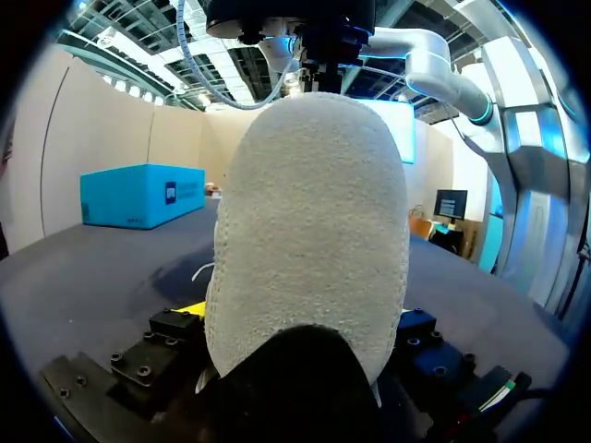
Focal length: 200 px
Prompt: Are the camera and the surface at <246, 80> more than 2 m apart? Format: JSON
Response: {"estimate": true}

Prompt: Is the camera more than 2 m away from the surface at <232, 149>? Format: JSON
Response: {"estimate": true}

Prompt: Find the distance between the surface at <412, 105> and the camera. (Unit: metres) Format: JSON
Response: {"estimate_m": 1.44}

Prompt: Find the depth of the surface at <174, 175>. (Unit: metres) Format: JSON
Response: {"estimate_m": 0.43}

Prompt: What's the range from the camera to the surface at <417, 161> in metres? Format: JSON
Response: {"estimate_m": 1.97}

Prompt: Camera-to-surface at <183, 101> range in metres? Format: JSON
Response: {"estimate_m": 4.54}

Prompt: The surface at <450, 138> — depth in metres? Format: JSON
Response: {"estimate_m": 2.07}

